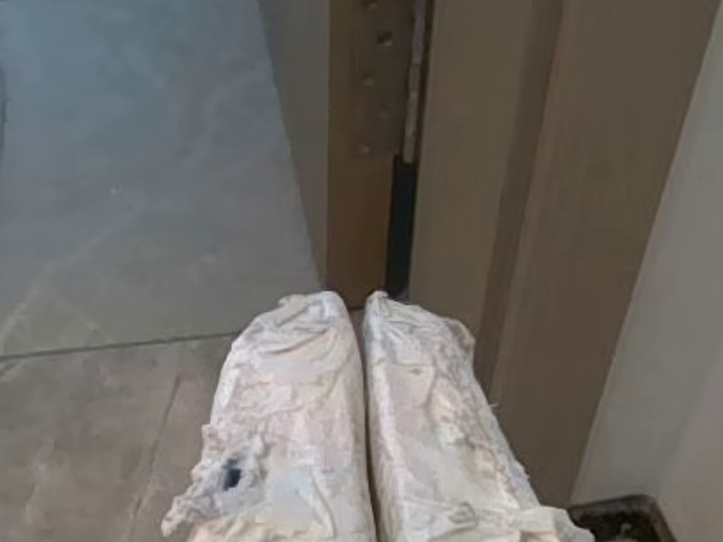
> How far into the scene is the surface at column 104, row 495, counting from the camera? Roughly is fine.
35in
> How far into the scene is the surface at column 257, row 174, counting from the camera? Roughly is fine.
48in
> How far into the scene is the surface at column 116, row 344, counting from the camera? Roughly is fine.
40in
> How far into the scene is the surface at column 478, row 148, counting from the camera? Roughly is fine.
28in
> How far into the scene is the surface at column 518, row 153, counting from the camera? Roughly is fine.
25in
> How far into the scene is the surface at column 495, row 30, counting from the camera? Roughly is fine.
25in
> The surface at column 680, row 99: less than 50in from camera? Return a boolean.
true
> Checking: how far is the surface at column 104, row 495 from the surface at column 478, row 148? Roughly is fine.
17in
